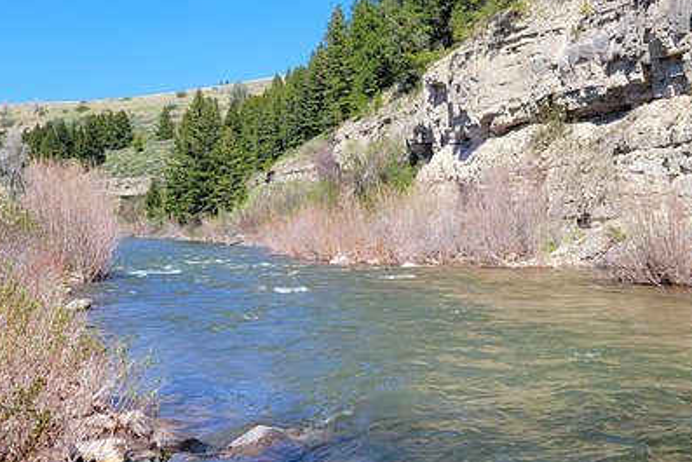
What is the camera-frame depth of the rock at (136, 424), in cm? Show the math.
Edge pixels: (117, 415), (154, 432)
Real size across the line of sight ≈ 36.1 cm
Size in the image = sqrt((154 - 117)^2 + (432 - 415)^2) = 41 px
Focal length ≈ 790 px
Depth = focal length * real size / size in the image = 790 * 36.1 / 41 = 695.6 cm
